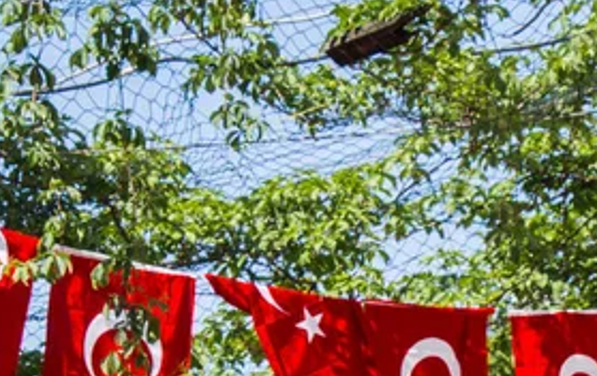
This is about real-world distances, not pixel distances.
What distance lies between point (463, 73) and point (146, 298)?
6.93ft

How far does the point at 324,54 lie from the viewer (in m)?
7.41

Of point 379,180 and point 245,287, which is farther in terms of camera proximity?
point 379,180

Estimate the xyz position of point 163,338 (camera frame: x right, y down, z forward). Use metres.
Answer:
(-0.53, 0.59, 7.16)

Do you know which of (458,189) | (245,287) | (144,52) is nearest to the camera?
(144,52)

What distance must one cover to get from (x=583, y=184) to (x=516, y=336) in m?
1.49

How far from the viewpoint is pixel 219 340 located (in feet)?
32.2

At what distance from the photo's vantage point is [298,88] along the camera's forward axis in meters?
7.91

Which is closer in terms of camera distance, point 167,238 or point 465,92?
point 465,92

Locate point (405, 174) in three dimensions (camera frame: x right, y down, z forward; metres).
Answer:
(0.51, -0.07, 8.69)

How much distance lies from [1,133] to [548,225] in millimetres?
3507

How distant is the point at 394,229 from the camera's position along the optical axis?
30.1ft

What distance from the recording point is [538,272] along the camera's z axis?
9.12 meters

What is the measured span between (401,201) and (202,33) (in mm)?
3134

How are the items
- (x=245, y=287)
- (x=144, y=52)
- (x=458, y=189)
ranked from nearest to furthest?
(x=144, y=52), (x=245, y=287), (x=458, y=189)

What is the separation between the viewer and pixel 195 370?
925 cm

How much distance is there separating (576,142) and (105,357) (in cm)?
333

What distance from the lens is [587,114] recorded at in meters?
7.21

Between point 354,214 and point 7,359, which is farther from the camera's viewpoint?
point 354,214

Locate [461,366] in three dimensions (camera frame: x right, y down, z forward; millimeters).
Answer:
(687, 754, 7698)

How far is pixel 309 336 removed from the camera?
7500 mm

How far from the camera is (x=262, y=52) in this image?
636 centimetres

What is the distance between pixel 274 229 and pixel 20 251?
274cm
